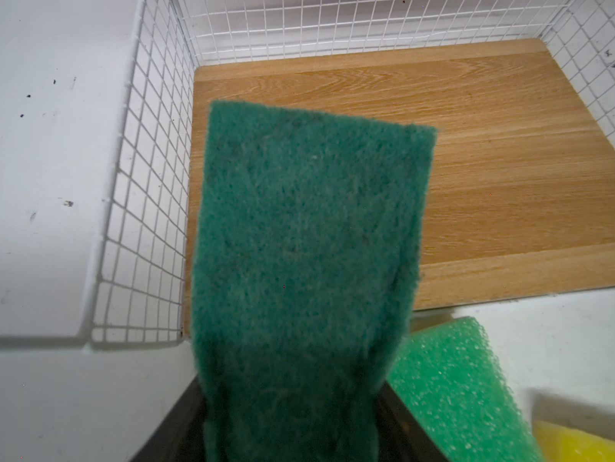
Of the dark green sponge seen at (310, 240) and pixel (28, 121), the camera is farther from pixel (28, 121).
Behind pixel (244, 184), at a greater camera distance, sits pixel (453, 187), by 10.2 centimetres.
The z-distance from the camera to pixel (94, 62) is 21.3 centimetres.
As the crow flies, the dark green sponge seen at (310, 240) to pixel (28, 121) is 26.5 centimetres.
From the viewpoint of this photo, pixel (60, 186) is 17.2 centimetres away.
Going straight from pixel (244, 184) to pixel (60, 186) covers 18.9 centimetres.
Measured from the camera, pixel (405, 144) is 8.1 centimetres away.
